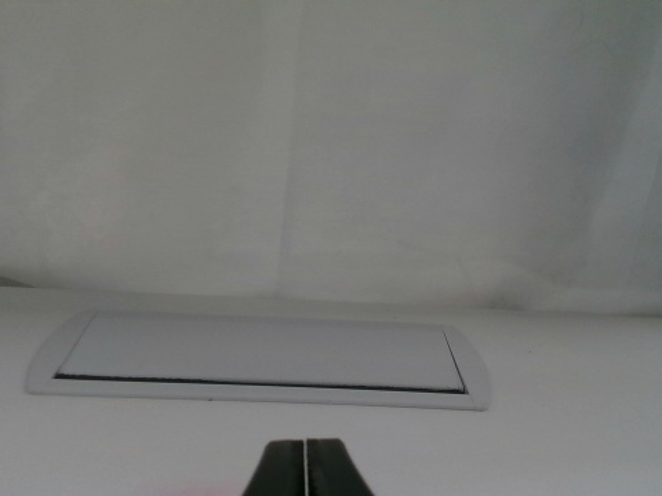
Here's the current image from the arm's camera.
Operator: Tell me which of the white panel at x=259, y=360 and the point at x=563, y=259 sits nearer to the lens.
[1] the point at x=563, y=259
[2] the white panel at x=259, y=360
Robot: 2
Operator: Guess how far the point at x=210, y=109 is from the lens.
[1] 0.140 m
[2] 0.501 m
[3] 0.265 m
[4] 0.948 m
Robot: 2
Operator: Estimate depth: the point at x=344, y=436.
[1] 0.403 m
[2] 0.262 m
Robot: 1
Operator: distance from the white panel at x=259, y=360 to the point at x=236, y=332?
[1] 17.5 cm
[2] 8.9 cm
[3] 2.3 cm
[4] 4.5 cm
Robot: 4
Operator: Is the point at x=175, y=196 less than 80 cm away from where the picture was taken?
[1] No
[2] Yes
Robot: 2
